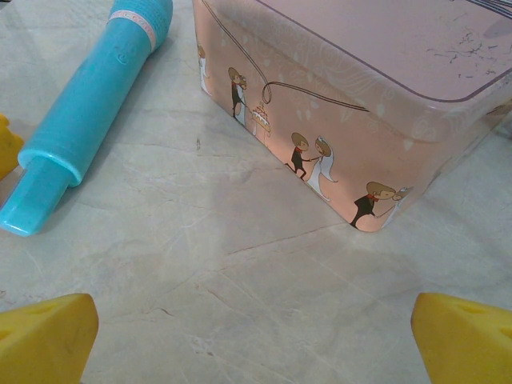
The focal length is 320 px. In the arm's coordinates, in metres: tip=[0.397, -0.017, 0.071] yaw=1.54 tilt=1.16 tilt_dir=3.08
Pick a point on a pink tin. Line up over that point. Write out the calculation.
Pink tin: at (369, 95)
Going straight down, the gripper lands at: (247, 354)
Gap right in the image ~ 0.044 m
Gap up in the image ~ 0.072 m
Image right, in the arm's axes = (cos(yaw), sin(yaw)) = (cos(1.54), sin(1.54)) = (0.031, 1.000)
Image up, in the arm's axes = (-sin(yaw), cos(yaw)) = (-1.000, 0.031)
Move = gap right * image right + gap up * image up = 0.044 * (0.031, 1.000) + 0.072 * (-1.000, 0.031) = (-0.071, 0.046) m
Goal = tip + move = (0.397, -0.017) + (-0.071, 0.046) = (0.326, 0.029) m
Length of the move = sqrt((-0.071)**2 + 0.046**2) = 0.085 m
Already lined up (within 0.02 m)? 0.085 >= 0.02, so no
